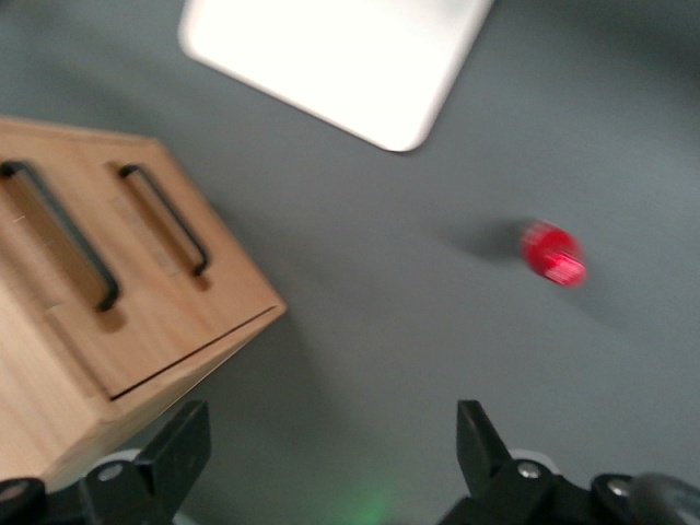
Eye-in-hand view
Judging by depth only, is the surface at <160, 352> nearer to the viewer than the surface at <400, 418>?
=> yep
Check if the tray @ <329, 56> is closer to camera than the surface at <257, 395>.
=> yep
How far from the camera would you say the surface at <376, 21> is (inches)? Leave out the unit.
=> 20.9
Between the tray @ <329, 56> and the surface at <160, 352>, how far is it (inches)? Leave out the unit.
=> 16.6
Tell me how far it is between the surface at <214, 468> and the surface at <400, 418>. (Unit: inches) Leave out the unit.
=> 14.9
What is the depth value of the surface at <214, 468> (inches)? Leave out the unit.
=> 30.3
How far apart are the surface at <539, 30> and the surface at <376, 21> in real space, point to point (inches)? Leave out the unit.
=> 7.7
